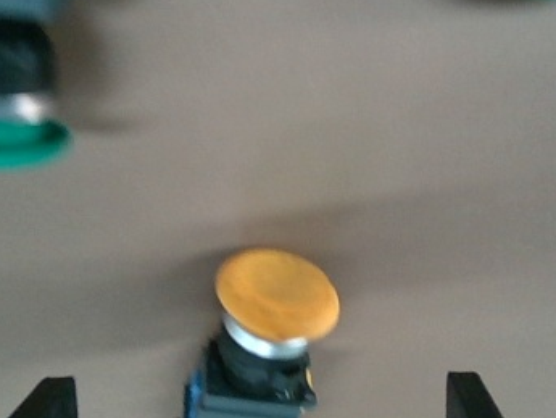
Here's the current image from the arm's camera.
Input: Which ways, and how much each, should the gripper shift so its fingertips land on the yellow-capped button at 276,294? (in m) Reply in plain English.
Output: It needs 0.002 m right, 0.017 m up and 0.026 m forward.
